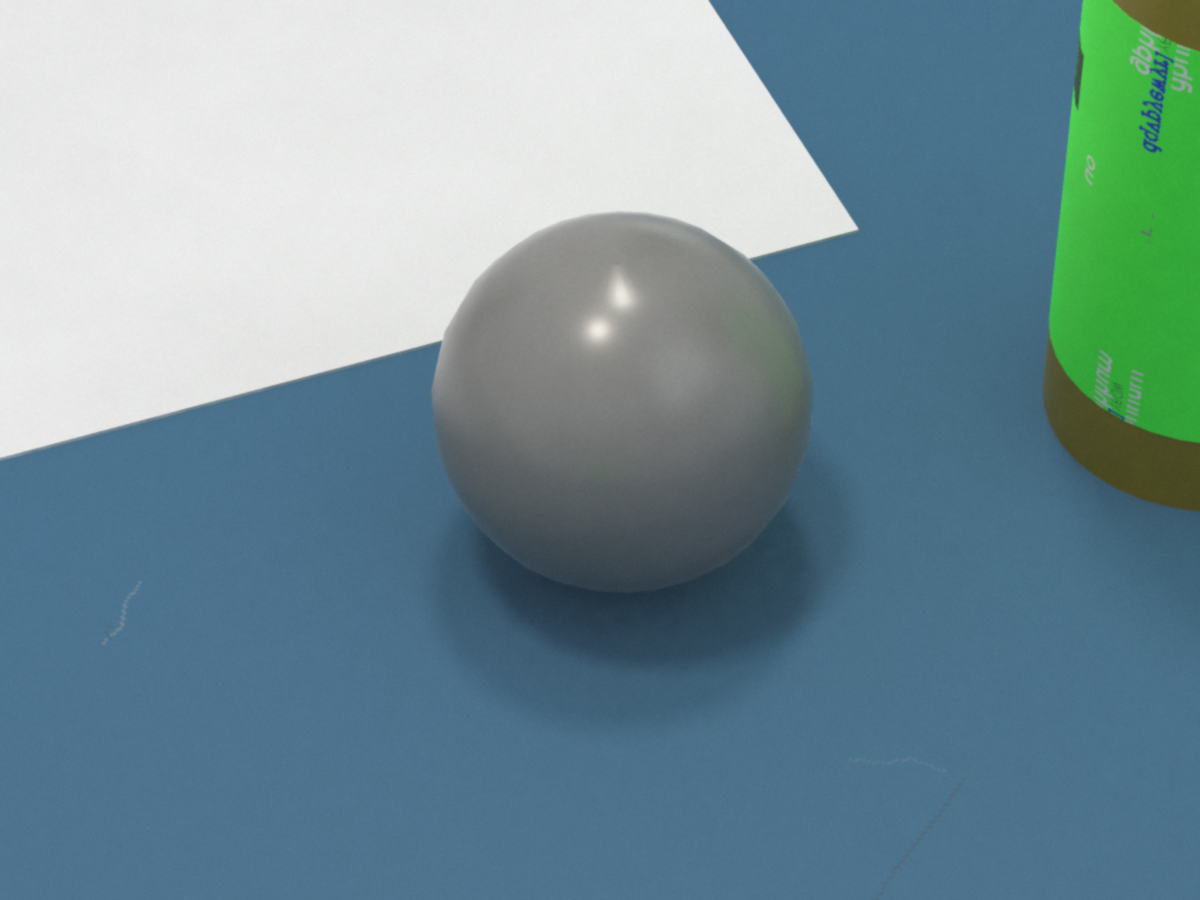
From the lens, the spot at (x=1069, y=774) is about 39 centimetres away.
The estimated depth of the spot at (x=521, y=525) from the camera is 39 centimetres.
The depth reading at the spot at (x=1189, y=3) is 36 centimetres.
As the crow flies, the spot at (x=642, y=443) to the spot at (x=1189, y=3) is 9 centimetres.
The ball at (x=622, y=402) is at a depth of 38 centimetres.
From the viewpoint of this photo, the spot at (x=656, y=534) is 38 centimetres away.
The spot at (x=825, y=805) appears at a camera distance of 39 centimetres.
